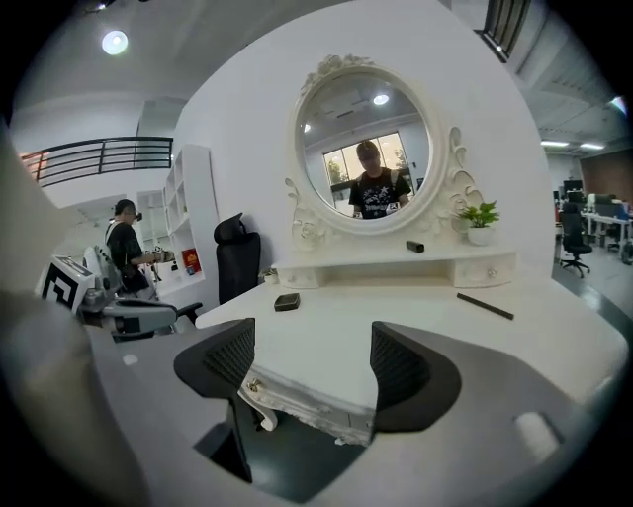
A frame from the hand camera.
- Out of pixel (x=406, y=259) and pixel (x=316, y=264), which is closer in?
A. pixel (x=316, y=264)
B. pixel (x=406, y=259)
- B
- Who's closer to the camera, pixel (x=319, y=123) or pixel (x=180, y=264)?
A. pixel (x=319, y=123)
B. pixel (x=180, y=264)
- A
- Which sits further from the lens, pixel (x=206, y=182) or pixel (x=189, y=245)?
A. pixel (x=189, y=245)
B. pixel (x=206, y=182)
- A
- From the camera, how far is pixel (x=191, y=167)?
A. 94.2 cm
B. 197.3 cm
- A
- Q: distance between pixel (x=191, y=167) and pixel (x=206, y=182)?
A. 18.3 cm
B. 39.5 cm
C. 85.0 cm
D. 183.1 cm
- A
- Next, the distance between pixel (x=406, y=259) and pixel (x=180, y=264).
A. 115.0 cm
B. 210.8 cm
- B
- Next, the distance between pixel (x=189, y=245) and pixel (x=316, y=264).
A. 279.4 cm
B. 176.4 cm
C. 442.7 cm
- B
